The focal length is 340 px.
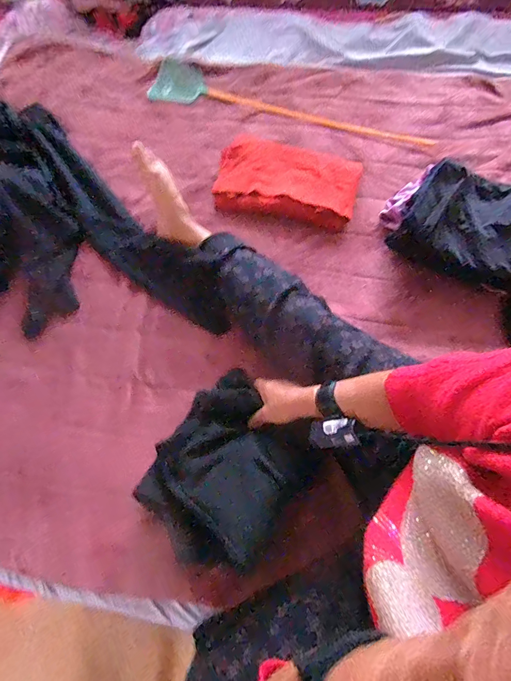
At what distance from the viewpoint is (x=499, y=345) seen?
0.641 metres

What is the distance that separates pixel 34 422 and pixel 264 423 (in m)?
0.432

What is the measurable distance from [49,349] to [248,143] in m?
0.649

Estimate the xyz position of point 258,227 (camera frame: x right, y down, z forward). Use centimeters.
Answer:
(0.6, -24.9, 75.6)

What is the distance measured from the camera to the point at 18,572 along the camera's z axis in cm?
56.5

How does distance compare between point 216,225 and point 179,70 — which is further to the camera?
point 179,70

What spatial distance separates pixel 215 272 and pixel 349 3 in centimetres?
105.3

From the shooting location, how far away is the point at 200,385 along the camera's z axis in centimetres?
65.0

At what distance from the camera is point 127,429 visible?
0.639 meters

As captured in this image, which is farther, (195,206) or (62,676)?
(62,676)

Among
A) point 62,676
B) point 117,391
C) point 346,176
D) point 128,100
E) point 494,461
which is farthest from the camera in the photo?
point 62,676

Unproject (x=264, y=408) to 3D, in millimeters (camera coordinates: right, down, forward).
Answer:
(14, 114, 575)

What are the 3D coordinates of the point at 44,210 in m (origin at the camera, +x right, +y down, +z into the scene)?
(-0.476, -0.293, 0.775)

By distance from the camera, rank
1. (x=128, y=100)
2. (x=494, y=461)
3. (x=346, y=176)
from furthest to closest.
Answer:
(x=128, y=100) > (x=346, y=176) > (x=494, y=461)

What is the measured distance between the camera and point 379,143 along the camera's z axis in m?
0.816

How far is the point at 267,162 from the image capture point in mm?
805

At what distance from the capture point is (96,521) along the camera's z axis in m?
0.573

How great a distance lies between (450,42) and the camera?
35.37 inches

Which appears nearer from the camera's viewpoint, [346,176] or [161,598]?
[161,598]

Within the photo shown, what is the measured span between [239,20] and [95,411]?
1.095 m

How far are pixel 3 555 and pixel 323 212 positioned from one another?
0.857m

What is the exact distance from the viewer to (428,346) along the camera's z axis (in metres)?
0.655

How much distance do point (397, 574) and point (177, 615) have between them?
0.420 m
